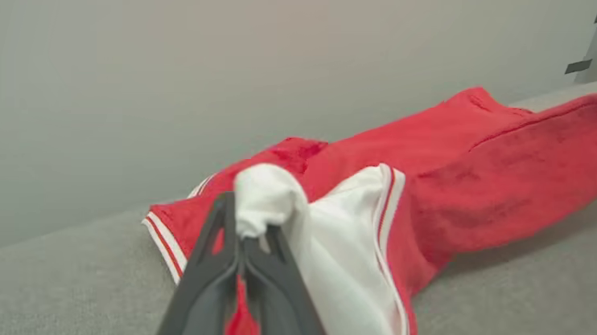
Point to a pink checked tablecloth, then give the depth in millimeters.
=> No pink checked tablecloth in view
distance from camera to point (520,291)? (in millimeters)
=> 271
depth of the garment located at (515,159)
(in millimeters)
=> 274
